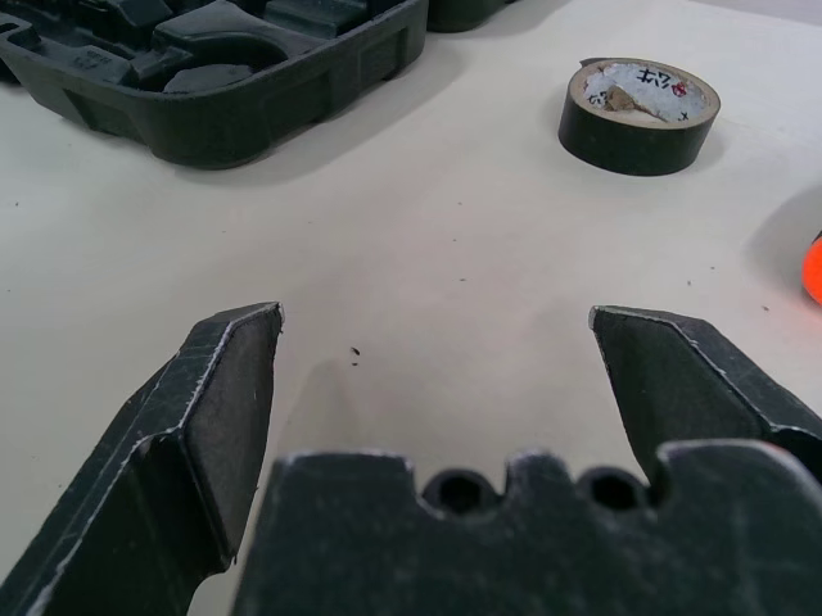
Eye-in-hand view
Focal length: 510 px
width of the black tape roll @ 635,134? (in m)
0.048 meters.

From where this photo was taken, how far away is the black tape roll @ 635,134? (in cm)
17.3 centimeters.

